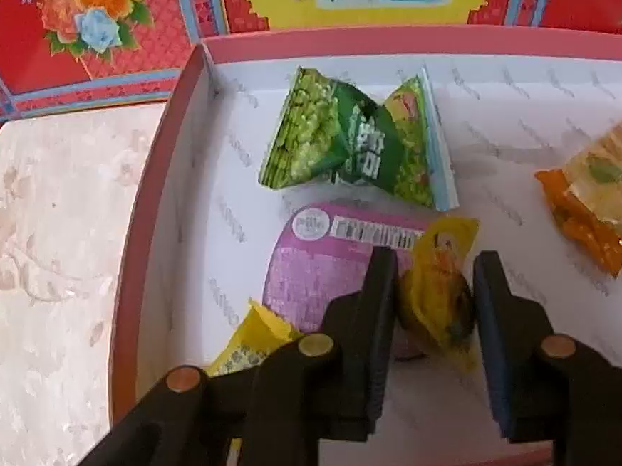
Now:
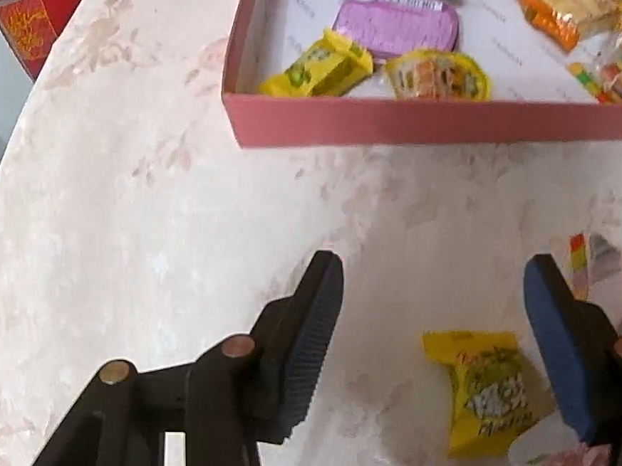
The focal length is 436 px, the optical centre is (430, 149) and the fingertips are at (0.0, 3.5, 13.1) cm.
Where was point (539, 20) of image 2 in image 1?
[573, 228]
